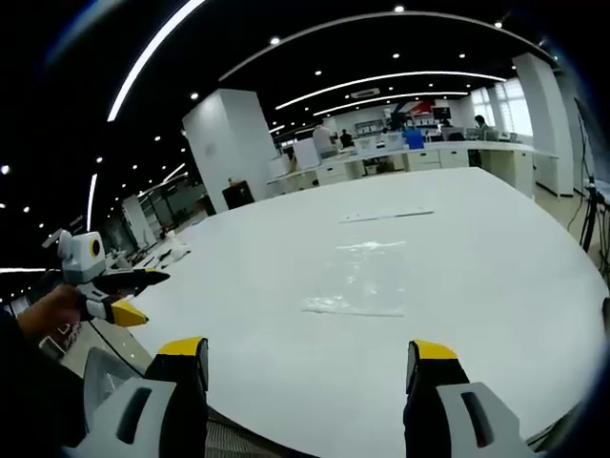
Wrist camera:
Of the point at <453, 190> and the point at <216, 168>, the one with the larger depth is the point at <216, 168>.
Of the point at <416, 283> and the point at <372, 208>, the one with the larger depth is the point at <372, 208>.
Of the point at <369, 387> and the point at <226, 371>, the one with the larger depth is the point at <226, 371>.
From the point at <319, 135> to the point at <216, 168> it is 2.27 m.
Measured point to point, the point at <372, 208> and the point at <369, 387> are 0.58 m apart.
